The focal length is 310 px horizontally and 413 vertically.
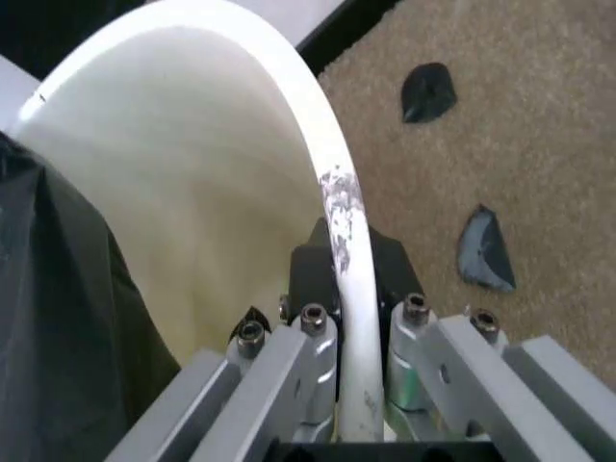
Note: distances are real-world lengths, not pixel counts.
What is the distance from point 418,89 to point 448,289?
192mm

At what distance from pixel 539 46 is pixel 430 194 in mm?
163

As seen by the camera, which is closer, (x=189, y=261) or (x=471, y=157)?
(x=189, y=261)

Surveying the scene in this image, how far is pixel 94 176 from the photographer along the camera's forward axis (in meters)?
0.198

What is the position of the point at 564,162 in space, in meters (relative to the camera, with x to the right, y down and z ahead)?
(0.254, -0.051, 0.302)

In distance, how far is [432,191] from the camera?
14.03 inches

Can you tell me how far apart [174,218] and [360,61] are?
1.069ft

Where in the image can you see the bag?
(58, 328)

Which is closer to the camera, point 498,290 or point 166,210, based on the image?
point 166,210

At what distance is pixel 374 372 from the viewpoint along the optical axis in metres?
0.093

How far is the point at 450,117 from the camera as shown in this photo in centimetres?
36.5

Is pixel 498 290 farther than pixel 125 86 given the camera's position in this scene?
Yes

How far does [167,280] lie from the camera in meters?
0.236

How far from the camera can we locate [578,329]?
0.266 meters

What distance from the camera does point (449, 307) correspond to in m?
0.317

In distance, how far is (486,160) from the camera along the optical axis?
336 mm

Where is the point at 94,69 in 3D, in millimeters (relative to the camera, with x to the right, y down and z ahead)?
(-112, -65, 165)

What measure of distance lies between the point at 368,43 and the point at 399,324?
1.375 feet
